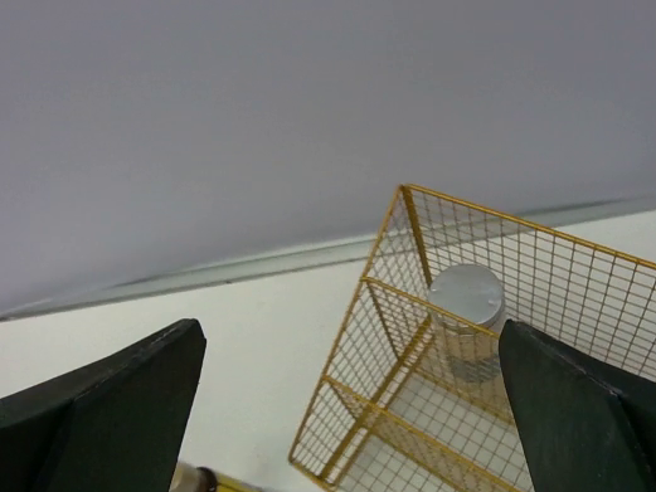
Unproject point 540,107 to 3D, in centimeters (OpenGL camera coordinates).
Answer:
(22.6, 14.7, -51.9)

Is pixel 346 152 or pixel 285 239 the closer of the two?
pixel 346 152

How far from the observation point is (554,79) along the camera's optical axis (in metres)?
0.49

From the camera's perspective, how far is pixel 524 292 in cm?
56.5

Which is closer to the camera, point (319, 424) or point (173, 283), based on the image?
point (319, 424)

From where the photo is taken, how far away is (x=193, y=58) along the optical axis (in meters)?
0.49

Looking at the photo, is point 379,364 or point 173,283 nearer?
point 379,364

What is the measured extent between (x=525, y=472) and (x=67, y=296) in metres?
0.72

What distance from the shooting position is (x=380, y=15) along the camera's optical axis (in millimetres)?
450

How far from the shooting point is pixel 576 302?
53.5cm

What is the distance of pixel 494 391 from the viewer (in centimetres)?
45.2

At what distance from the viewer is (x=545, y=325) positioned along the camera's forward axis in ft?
1.74

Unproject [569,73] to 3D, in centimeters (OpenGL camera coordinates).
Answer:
(24.1, 17.2, -48.7)

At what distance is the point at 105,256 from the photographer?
747mm

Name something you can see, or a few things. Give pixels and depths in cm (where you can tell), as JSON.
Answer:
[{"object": "silver-lidded jar", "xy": [466, 301], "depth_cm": 37.1}, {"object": "gold wire rack", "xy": [453, 394]}]

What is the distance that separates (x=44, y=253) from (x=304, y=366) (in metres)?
0.44

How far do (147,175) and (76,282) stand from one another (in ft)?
0.98

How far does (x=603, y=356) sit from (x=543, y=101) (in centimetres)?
27.3
